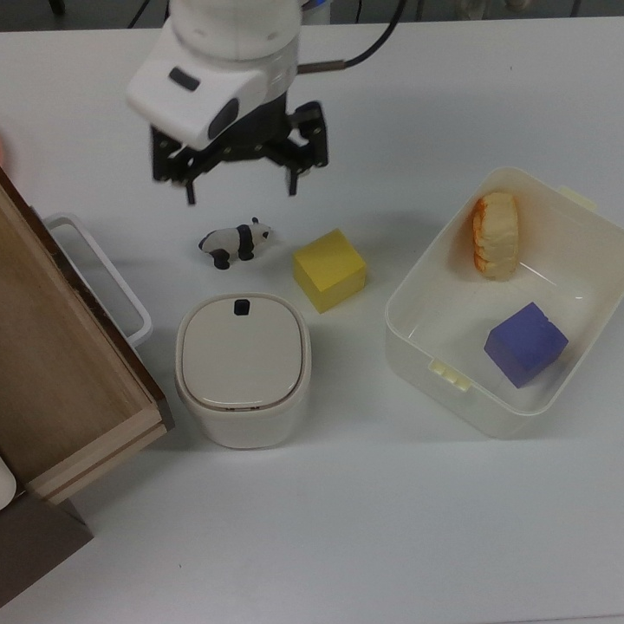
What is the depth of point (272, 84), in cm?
53.1
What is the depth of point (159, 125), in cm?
50.9
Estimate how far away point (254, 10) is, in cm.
46.4
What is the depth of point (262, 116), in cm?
56.6
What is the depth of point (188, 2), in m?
0.467
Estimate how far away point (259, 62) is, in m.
0.504
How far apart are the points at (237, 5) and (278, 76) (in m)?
0.077
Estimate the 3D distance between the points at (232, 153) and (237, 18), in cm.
16.7
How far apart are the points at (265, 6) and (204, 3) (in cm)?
3.6
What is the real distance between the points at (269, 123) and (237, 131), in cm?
2.5
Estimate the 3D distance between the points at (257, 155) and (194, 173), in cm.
6.0
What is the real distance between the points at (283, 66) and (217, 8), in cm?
7.5
